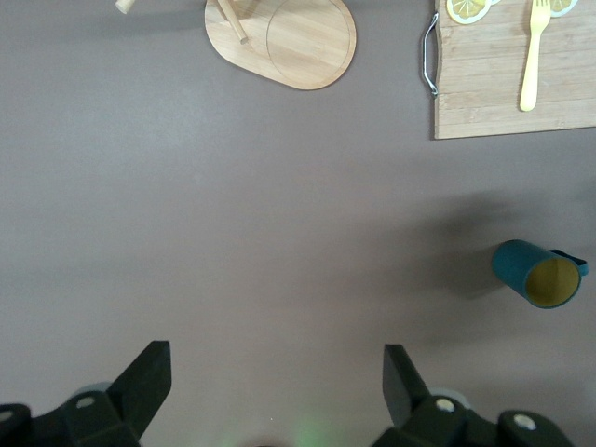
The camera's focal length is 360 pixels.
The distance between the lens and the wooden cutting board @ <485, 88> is 0.525 m.
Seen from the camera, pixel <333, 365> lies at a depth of 0.646 m.
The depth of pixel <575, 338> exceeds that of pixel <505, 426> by 0.546 m.
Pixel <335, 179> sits 0.569 m from the camera.
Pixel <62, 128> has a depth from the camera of 0.545 m.
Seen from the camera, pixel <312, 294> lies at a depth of 0.614 m.
